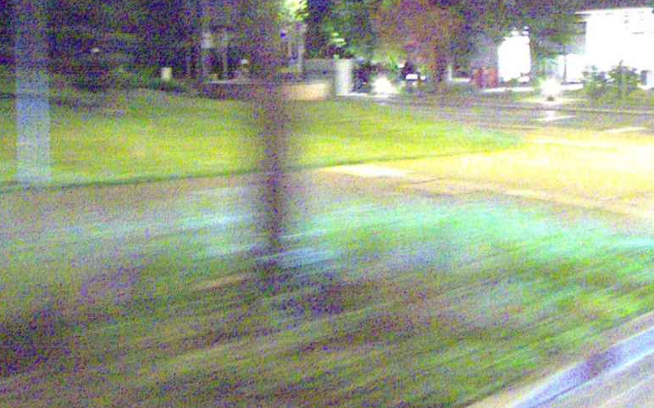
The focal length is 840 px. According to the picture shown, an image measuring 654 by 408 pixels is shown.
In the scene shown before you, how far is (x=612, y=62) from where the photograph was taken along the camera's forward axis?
4073 cm

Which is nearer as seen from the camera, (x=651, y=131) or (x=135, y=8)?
(x=135, y=8)

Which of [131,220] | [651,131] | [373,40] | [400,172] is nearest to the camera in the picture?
[131,220]

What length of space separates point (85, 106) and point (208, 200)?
10.9 metres

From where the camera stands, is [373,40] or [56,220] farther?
[373,40]

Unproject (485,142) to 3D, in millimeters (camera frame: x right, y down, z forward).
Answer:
(2978, -1158, 16699)

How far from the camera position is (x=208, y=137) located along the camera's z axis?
13.4 m

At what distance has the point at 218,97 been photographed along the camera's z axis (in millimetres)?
18977

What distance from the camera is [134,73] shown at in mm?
16057

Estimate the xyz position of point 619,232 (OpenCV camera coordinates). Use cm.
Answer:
(249, 20, 785)

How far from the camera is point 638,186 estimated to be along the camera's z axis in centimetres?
1189

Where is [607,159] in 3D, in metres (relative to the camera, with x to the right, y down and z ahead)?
(4.57, -0.76, 14.82)

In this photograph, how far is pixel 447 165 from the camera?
13.1m

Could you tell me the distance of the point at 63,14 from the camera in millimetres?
19824

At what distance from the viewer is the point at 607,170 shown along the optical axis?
13.3 meters

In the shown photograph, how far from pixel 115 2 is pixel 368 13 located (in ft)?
87.8

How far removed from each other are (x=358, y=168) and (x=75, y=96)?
732 centimetres

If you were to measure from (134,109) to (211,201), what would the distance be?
10.6 m

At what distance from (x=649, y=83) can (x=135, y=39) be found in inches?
1338

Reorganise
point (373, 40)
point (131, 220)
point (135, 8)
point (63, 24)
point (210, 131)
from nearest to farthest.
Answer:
point (131, 220) < point (210, 131) < point (135, 8) < point (63, 24) < point (373, 40)

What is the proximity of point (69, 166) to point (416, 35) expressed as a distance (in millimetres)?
33214

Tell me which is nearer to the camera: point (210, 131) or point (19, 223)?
point (19, 223)

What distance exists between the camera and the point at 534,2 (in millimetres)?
37911
